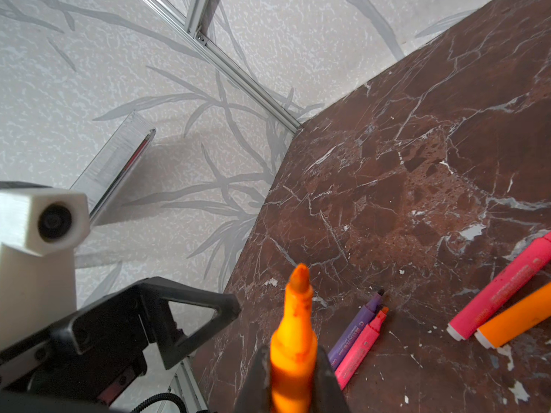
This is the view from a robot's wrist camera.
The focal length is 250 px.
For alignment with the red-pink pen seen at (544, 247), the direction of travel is right.
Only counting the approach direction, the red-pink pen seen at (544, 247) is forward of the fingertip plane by 9.3 cm.
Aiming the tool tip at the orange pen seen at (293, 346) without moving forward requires 0.3 cm to the right and 2.3 cm up.
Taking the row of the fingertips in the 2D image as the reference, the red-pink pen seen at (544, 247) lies above it.
